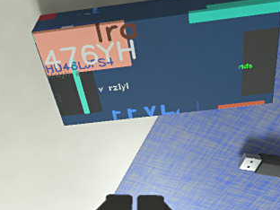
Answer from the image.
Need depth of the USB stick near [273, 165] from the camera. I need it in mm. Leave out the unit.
244
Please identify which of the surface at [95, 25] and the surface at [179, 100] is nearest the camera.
surface at [95, 25]
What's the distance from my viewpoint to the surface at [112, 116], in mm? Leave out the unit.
197
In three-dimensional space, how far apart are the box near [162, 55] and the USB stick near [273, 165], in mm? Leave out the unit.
128
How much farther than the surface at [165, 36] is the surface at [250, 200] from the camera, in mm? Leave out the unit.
121
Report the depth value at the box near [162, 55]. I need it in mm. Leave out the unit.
171
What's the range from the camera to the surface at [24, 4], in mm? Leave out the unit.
174
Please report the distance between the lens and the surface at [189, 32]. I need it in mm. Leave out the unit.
163
